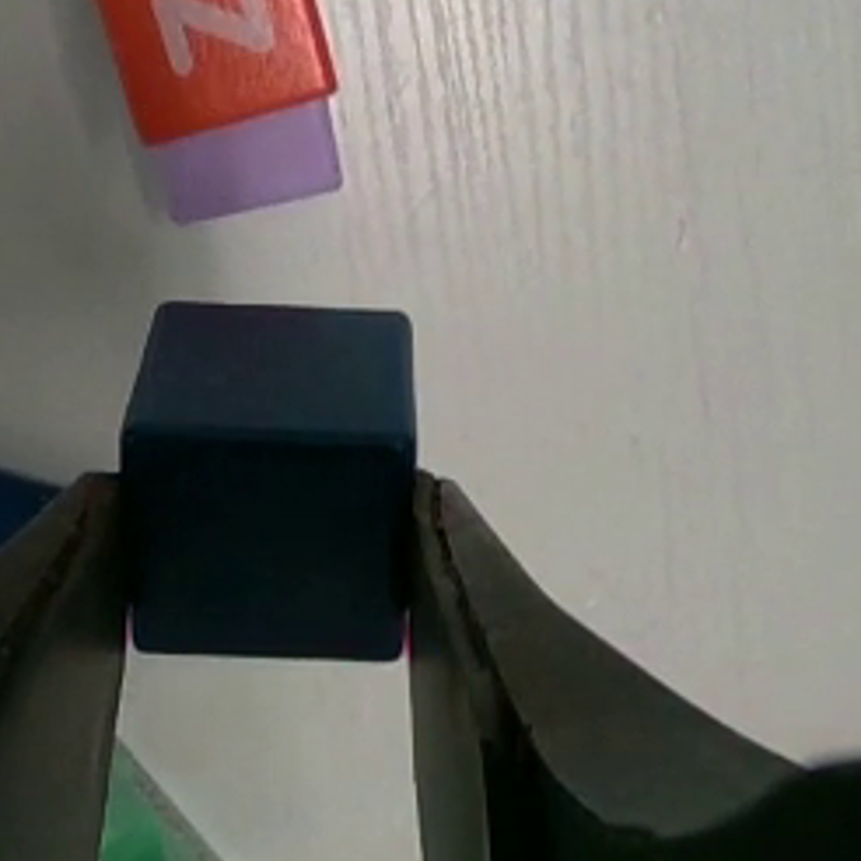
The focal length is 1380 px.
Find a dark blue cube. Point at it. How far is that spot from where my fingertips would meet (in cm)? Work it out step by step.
Where the fingertips would meet: pixel (271, 506), depth ≈ 14.9 cm
Dark blue cube: pixel (271, 418), depth ≈ 13.8 cm
Forward = object depth - fingertip depth = 13.8 - 14.9 = -1.1 cm
Right of the fingertips ≈ 0.0 cm
Down from the fingertips ≈ -1.0 cm
Straight-line distance = √(forward² + right² + down²) = √((-1.1)² + 0.0² + (-1.0)²) = 1.5 cm
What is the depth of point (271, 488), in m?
0.138
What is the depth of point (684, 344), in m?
0.282
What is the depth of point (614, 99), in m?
0.263
